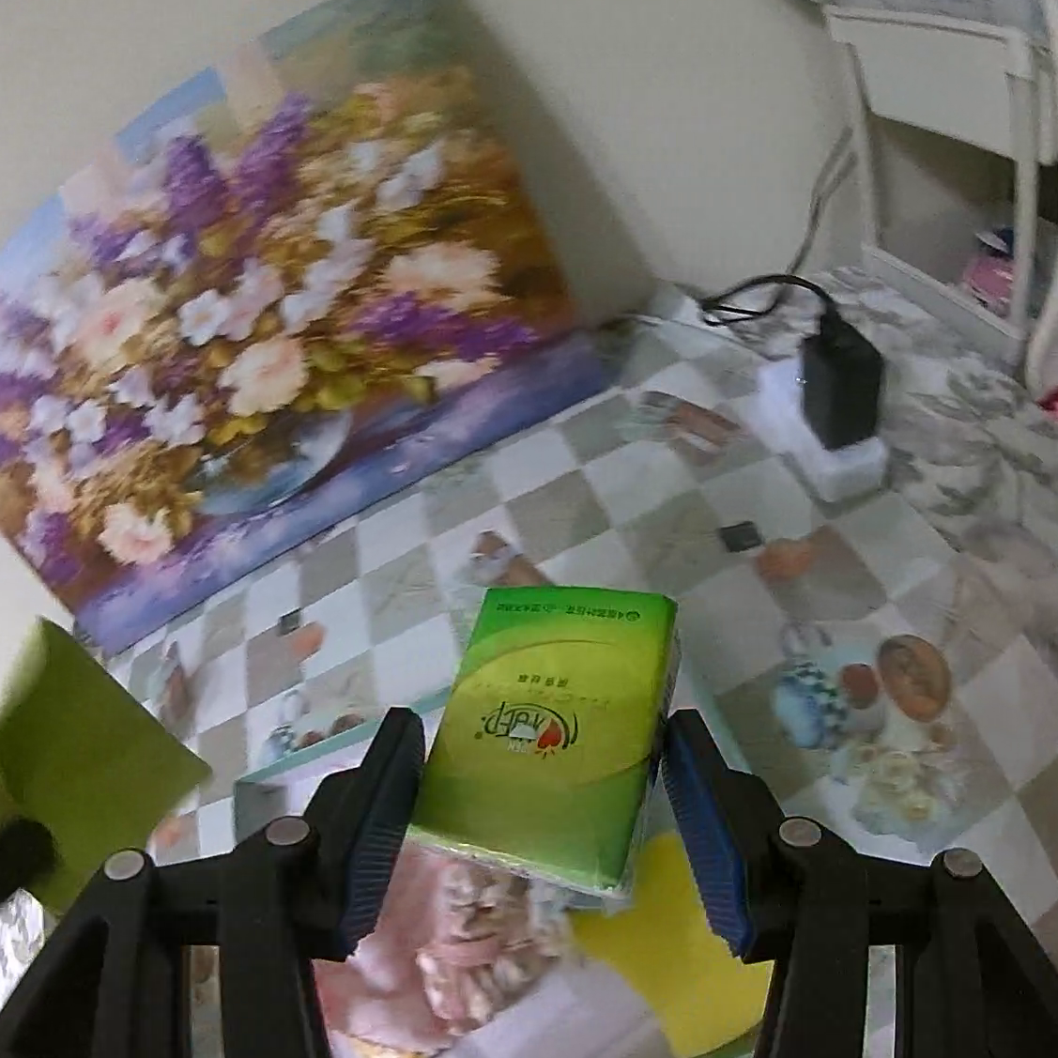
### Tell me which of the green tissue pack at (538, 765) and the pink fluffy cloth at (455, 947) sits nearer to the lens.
the green tissue pack

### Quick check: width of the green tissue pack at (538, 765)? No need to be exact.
about 39 millimeters

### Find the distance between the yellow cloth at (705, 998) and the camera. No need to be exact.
about 184 millimeters

